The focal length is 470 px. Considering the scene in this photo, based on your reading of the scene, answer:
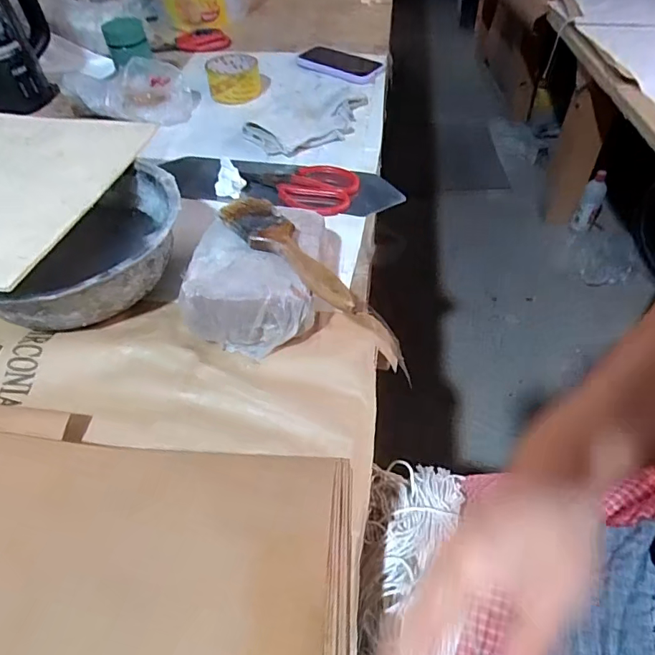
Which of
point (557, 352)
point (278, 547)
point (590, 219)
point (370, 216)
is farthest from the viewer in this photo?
point (590, 219)

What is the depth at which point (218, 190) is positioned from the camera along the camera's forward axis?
23.47 inches

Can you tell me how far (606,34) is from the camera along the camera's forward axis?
129.1 centimetres

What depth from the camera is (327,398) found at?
39.3 cm

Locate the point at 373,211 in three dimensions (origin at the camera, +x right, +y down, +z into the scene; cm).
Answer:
(5.5, -13.8, 56.5)

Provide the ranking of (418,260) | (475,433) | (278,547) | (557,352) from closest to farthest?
(278,547) → (475,433) → (557,352) → (418,260)

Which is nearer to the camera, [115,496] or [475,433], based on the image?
[115,496]

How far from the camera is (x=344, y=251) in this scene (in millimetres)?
520

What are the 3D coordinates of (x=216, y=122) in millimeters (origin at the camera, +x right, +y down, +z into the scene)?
(-175, -324, 751)

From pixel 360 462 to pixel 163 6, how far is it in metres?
1.170

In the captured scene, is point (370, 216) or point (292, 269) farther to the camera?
point (370, 216)

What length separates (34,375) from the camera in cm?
41.7

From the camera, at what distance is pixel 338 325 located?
0.435 meters

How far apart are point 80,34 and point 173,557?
98.7 centimetres

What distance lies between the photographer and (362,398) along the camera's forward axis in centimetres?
39.4

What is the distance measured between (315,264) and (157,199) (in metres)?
0.210

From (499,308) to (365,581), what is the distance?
114.1 centimetres

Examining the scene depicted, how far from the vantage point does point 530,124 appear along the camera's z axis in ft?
6.659

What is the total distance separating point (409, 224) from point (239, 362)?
54.10 inches

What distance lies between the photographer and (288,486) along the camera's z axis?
13.01 inches

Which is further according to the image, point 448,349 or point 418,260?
point 418,260

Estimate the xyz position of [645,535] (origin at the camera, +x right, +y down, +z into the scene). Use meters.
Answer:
(0.185, 0.121, 0.276)

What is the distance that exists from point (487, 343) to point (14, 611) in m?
1.193
